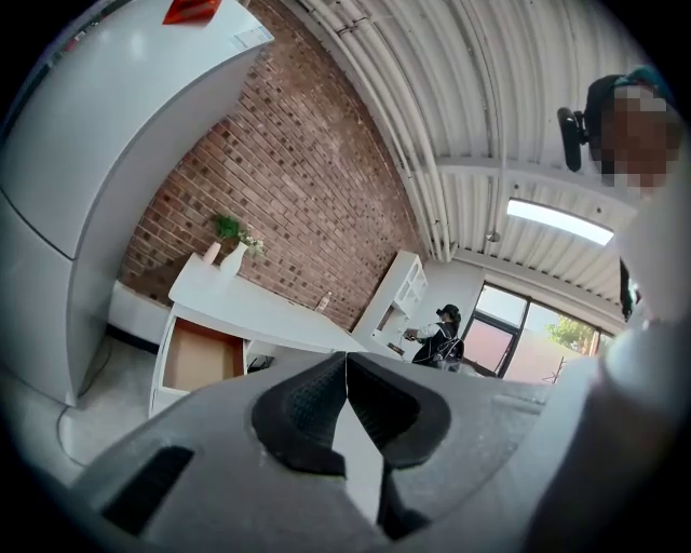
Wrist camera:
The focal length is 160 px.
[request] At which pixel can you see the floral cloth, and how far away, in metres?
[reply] Not in this picture.
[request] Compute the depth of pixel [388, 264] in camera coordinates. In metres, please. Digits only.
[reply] 2.2
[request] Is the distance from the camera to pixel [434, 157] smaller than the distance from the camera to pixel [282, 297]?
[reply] No.
